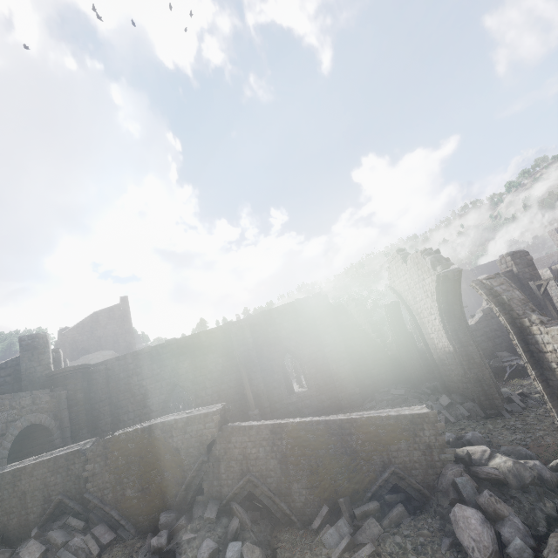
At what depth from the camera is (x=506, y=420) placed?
33.1 feet

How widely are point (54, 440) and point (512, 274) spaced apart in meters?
29.5

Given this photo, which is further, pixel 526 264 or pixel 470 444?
pixel 526 264

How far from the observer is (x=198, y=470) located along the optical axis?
8.15 m

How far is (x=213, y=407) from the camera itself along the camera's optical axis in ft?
29.8

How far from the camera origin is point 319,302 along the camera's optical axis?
18.6m

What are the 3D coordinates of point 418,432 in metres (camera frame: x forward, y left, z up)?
(7.81, -3.89, -4.28)

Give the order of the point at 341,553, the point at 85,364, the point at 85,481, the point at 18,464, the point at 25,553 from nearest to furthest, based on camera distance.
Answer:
1. the point at 341,553
2. the point at 25,553
3. the point at 85,481
4. the point at 18,464
5. the point at 85,364

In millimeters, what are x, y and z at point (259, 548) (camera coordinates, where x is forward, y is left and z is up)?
(6664, 469, -6445)

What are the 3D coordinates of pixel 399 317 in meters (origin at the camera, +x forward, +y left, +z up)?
(17.41, -7.53, -2.42)

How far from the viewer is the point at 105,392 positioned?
17.6 m

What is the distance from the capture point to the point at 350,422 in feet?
26.4

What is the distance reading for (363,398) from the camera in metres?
17.3

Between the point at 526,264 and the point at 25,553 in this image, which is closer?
the point at 25,553

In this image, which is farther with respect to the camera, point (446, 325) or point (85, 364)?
point (85, 364)

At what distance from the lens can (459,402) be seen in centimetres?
1167

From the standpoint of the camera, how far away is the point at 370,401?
16.5 meters

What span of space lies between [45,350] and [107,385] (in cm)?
427

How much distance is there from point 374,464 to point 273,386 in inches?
414

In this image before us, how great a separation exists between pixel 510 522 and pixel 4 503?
14.5 metres

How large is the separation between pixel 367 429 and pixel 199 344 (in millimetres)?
13082

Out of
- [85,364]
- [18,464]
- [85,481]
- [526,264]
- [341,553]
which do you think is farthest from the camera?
[526,264]

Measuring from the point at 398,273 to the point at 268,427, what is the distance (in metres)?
10.5
